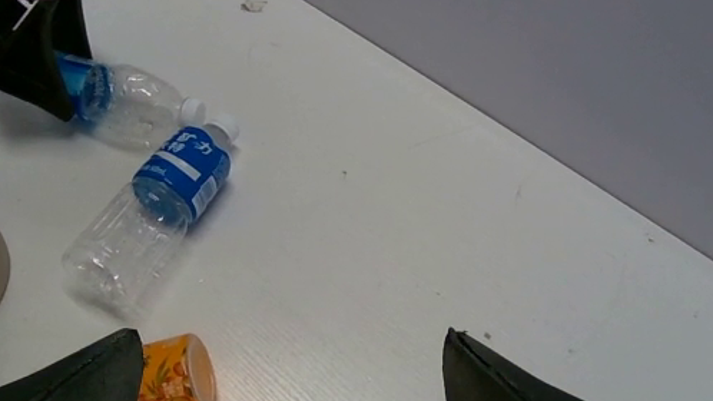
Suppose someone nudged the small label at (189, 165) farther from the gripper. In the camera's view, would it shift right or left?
left
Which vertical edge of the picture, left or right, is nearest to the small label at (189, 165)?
left
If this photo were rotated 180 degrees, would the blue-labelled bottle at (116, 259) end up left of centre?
no
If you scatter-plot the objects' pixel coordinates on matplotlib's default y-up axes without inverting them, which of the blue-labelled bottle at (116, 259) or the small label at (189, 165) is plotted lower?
the small label
